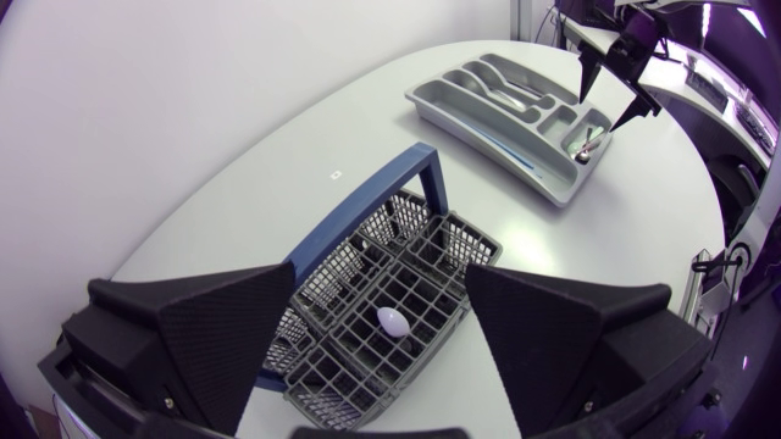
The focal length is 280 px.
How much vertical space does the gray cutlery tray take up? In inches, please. 2.2 in
